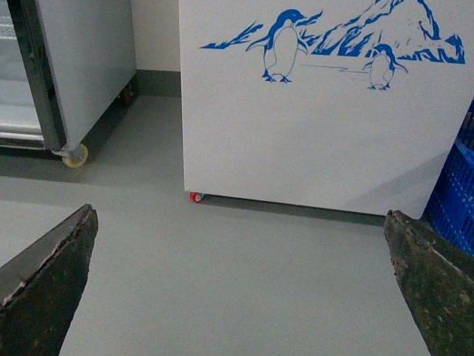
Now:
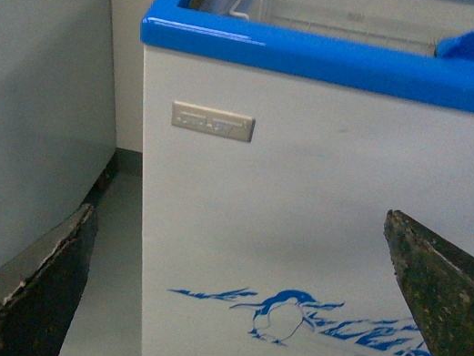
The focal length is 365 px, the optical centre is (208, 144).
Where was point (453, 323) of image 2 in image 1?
on the gripper
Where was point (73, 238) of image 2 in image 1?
on the gripper
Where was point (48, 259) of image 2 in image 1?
on the gripper
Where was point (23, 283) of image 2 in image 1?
on the gripper
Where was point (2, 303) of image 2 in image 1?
on the gripper
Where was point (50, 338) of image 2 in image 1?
on the gripper
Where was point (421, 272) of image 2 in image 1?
on the gripper
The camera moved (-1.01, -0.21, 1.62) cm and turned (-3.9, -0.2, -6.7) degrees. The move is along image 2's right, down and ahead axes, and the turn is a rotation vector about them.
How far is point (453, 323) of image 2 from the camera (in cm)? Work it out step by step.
Same point in image 1: it moves with the camera, so can't triangulate
Depth ≈ 7.6 cm
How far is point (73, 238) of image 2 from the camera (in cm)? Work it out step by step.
Same point in image 1: it moves with the camera, so can't triangulate
Depth ≈ 8.3 cm
